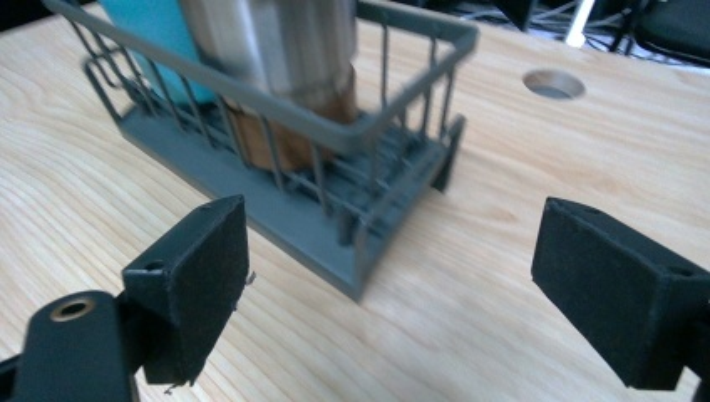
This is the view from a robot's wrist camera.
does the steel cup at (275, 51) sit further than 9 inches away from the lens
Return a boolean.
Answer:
false
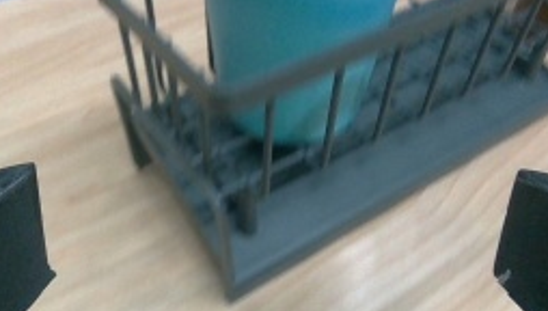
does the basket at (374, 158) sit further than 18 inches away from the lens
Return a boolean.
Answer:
false
